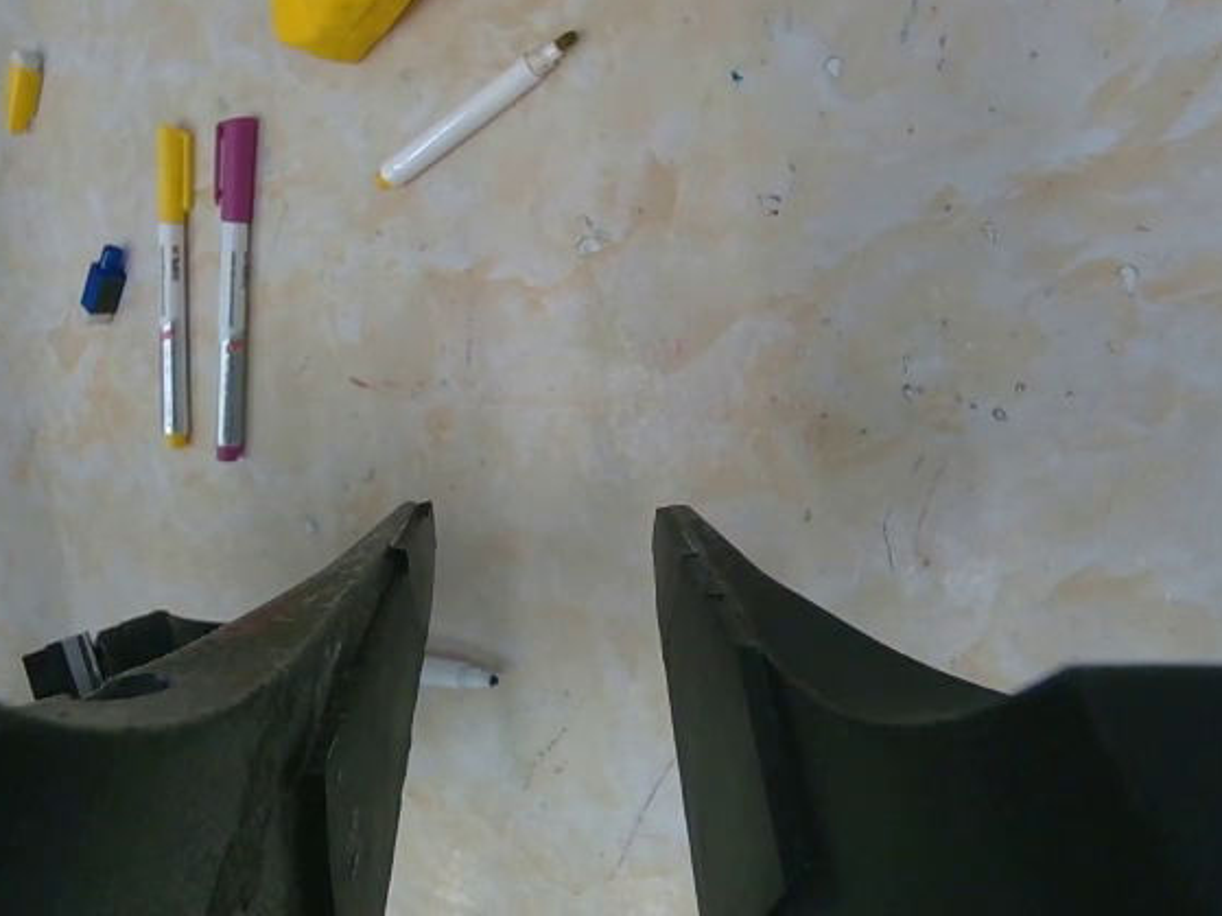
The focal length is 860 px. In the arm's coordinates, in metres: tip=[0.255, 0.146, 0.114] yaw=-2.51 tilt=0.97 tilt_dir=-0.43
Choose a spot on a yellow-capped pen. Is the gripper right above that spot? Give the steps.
Yellow-capped pen: at (171, 141)
Where the gripper would land: (769, 455)
Gap right in the picture ≈ -0.259 m
Gap up in the picture ≈ 0.113 m
Picture right, in the arm's axes = (cos(yaw), sin(yaw)) = (cos(-2.51), sin(-2.51)) = (-0.807, -0.590)
Picture up, in the arm's axes = (-sin(yaw), cos(yaw)) = (0.590, -0.807)
Move = gap right × picture right + gap up × picture up = -0.259 × (-0.807, -0.590) + 0.113 × (0.590, -0.807) = (0.276, 0.062) m
New position = tip + move = (0.255, 0.146) + (0.276, 0.062) = (0.531, 0.208) m
Distance to move = √(0.276² + 0.062²) = 0.283 m
Lined up (within 0.02 m)? 0.283 ≥ 0.02, so no
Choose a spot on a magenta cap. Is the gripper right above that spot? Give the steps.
Magenta cap: at (235, 134)
Where the gripper would land: (769, 455)
Gap right in the picture ≈ -0.214 m
Gap up in the picture ≈ 0.109 m
Picture right, in the arm's axes = (cos(yaw), sin(yaw)) = (cos(-2.51), sin(-2.51)) = (-0.807, -0.590)
Picture up, in the arm's axes = (-sin(yaw), cos(yaw)) = (0.590, -0.807)
Move = gap right × picture right + gap up × picture up = -0.214 × (-0.807, -0.590) + 0.109 × (0.590, -0.807) = (0.237, 0.038) m
New position = tip + move = (0.255, 0.146) + (0.237, 0.038) = (0.492, 0.184) m
Distance to move = √(0.237² + 0.038²) = 0.240 m
Lined up (within 0.02 m)? 0.240 ≥ 0.02, so no
